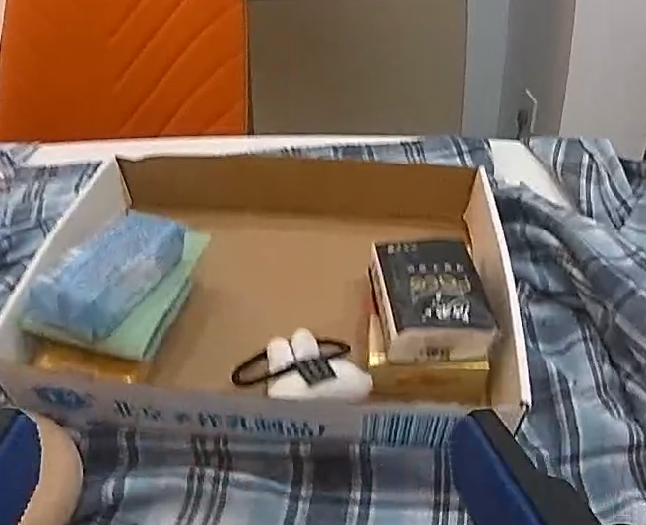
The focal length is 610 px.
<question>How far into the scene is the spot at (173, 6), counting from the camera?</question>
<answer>The camera is 0.614 meters from the spot at (173, 6).</answer>
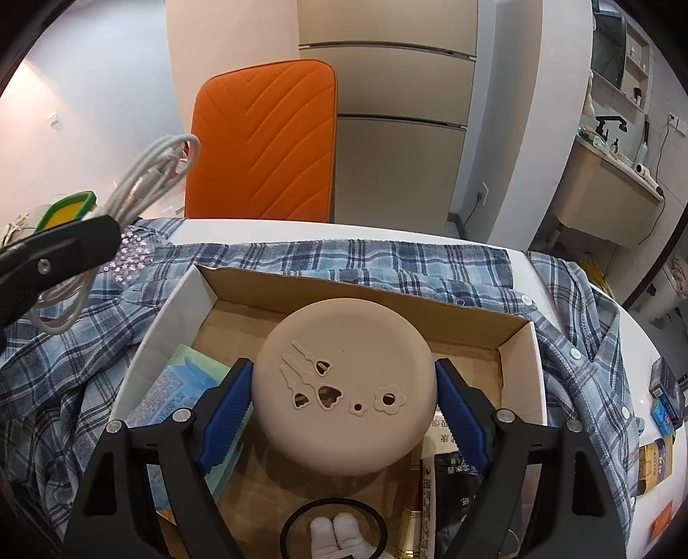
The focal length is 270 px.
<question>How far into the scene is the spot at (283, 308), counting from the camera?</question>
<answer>The camera is 0.187 meters from the spot at (283, 308).</answer>
